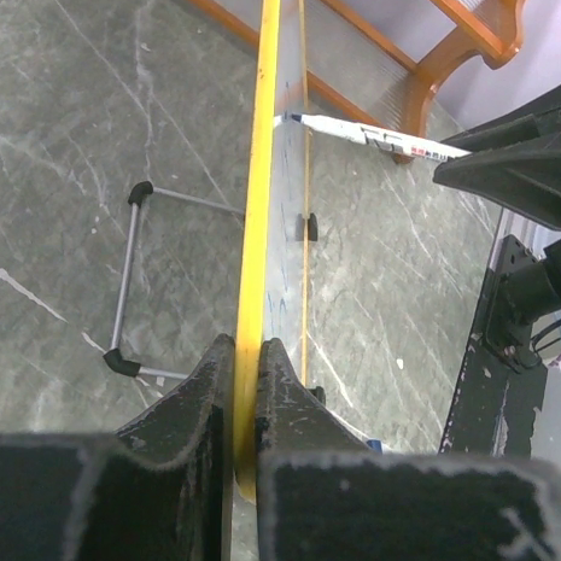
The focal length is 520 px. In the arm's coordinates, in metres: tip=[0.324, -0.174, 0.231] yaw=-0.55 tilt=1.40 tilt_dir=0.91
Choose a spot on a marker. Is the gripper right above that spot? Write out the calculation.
Marker: at (408, 145)
Spot straight below the gripper: (79, 457)
Offset right in the image ≈ 0.104 m
Offset up in the image ≈ 0.145 m
Image right, in the arm's axes = (cos(yaw), sin(yaw)) = (cos(-0.55), sin(-0.55)) = (0.853, -0.523)
Image up, in the arm's axes = (-sin(yaw), cos(yaw)) = (0.523, 0.853)
Move = offset right × image right + offset up × image up = 0.104 × (0.853, -0.523) + 0.145 × (0.523, 0.853) = (0.165, 0.069) m
Goal = tip + move = (0.324, -0.174) + (0.165, 0.069) = (0.489, -0.105) m
Distance to move = √(0.165² + 0.069²) = 0.179 m
Lined up (within 0.02 m)? 0.179 ≥ 0.02, so no
